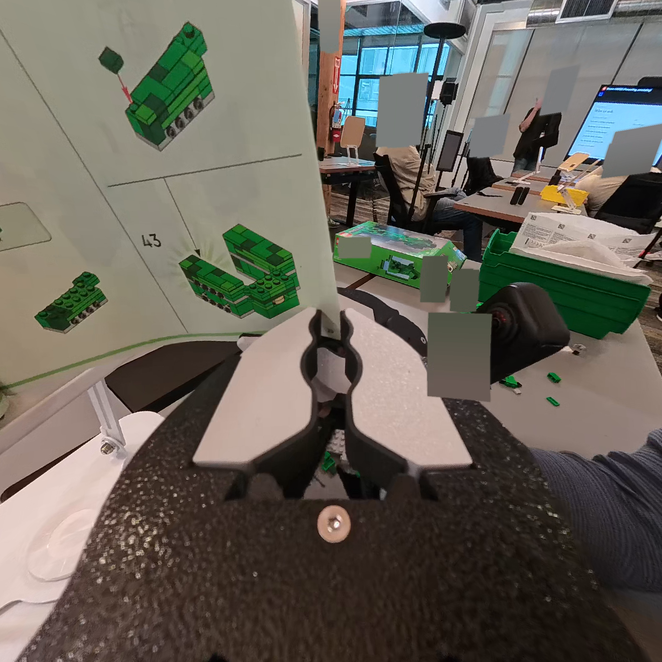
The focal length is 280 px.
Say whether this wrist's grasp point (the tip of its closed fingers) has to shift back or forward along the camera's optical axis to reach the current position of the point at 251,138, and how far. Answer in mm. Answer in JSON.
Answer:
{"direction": "back", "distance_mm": 46}

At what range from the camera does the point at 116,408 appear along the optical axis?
347 millimetres

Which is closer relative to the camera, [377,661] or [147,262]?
[377,661]

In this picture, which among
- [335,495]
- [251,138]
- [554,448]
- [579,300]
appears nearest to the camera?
[251,138]

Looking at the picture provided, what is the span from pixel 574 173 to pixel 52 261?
499.7cm

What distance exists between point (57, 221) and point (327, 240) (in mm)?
120

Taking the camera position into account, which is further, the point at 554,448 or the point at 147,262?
the point at 554,448

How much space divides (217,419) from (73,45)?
0.414 ft

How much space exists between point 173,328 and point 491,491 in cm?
16.0

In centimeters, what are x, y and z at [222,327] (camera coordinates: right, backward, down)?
(-5.9, -15.0, -0.2)

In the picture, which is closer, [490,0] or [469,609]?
[469,609]

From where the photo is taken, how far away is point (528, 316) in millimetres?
148

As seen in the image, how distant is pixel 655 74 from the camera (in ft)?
14.321

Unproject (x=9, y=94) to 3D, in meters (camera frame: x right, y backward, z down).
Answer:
(-0.112, -0.097, -0.082)

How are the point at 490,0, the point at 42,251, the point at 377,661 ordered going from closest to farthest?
the point at 377,661, the point at 42,251, the point at 490,0

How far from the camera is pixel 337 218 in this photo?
3.768m

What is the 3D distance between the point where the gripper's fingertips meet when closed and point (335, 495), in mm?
231

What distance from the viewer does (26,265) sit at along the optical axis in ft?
0.430

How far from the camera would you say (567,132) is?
4826 mm

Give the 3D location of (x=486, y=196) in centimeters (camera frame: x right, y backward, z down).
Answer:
(122.8, -219.0, -106.5)

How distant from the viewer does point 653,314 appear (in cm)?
233.9

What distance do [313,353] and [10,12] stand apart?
0.464ft

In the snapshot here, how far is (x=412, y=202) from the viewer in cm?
201.3

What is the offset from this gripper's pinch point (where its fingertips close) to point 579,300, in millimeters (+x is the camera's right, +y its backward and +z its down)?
(503, -419, -53)

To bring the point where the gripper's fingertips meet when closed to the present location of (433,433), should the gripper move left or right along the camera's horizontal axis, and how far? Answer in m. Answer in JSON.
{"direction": "right", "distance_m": 0.025}

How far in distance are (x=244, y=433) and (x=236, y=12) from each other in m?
0.117

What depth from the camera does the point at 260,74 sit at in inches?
3.43
